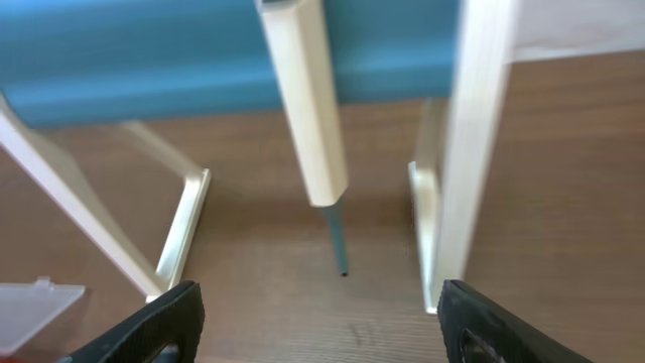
Would moving the gripper 3.6cm in its pointing direction leave it still before the white pipette at [307, 101]?
A) No
B) Yes
=> B
I'm trying to aim at the white pipette at [307, 101] — tell me the sideways and up/down shift.
A) 1cm to the left and 3cm up
B) 1cm to the left and 3cm down
=> A
